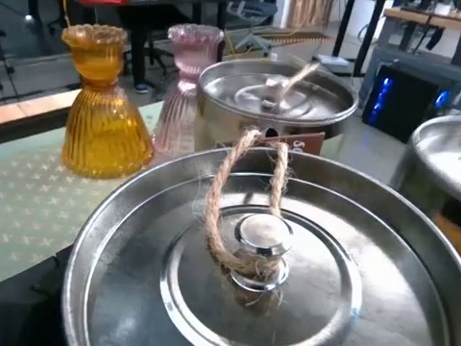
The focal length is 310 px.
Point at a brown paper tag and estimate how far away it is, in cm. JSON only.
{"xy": [304, 143], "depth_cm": 12.2}
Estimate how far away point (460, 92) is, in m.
2.314
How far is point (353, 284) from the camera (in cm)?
7.5
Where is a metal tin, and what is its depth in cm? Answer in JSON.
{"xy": [236, 83], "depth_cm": 15.5}
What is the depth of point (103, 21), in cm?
318.3
